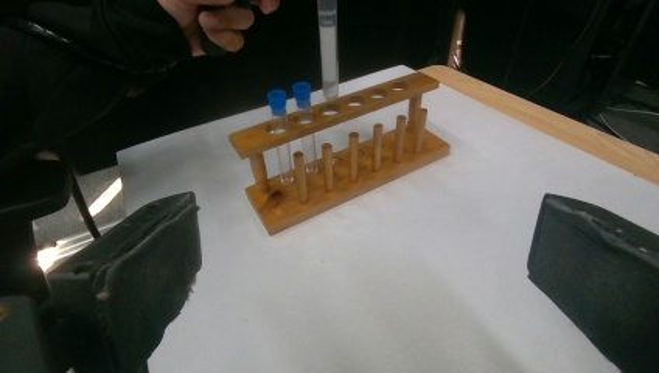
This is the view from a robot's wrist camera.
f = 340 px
Prompt: Measure how far the tube seen at <328, 47> and point <269, 305> are from each other. (Unit: inches) Round it.
Response: 9 inches.

Prompt: Based on this photo, what's the distance between point <59, 174> and point <55, 237>, in inches? Round it.
Response: 46 inches.

Prompt: Which one's further back, point <44, 50> or point <574, 174>?
Response: Point <574, 174>.

